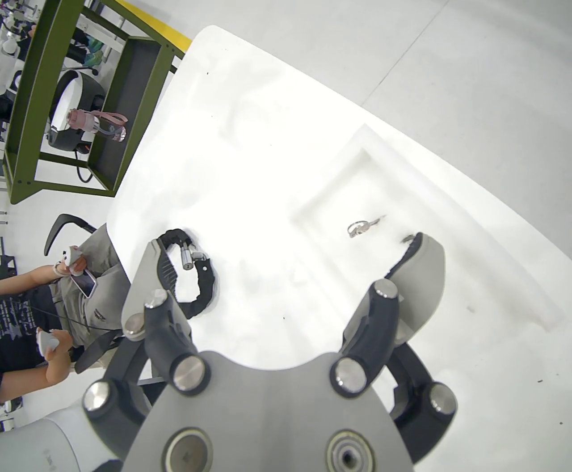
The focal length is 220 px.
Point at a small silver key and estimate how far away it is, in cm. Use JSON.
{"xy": [362, 227], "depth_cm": 26.7}
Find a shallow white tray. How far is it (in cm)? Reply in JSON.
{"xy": [492, 251], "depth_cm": 20.3}
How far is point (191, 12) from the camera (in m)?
1.392
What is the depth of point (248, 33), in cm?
114.2
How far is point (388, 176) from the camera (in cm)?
25.8
